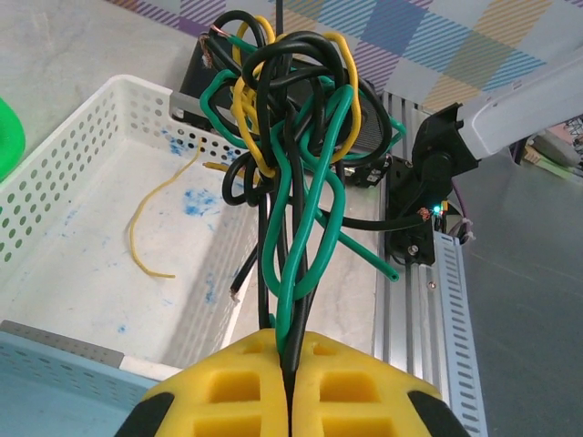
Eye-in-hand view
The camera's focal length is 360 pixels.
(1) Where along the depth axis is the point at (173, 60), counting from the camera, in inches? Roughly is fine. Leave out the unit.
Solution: 23
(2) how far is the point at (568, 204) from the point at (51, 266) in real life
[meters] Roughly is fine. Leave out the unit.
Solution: 0.84
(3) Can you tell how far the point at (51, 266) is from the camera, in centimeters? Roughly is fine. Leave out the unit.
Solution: 34
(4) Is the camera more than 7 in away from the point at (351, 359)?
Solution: nope
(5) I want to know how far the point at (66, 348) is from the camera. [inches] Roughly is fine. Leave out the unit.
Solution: 9
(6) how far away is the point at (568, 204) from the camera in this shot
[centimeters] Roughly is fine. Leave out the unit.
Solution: 68
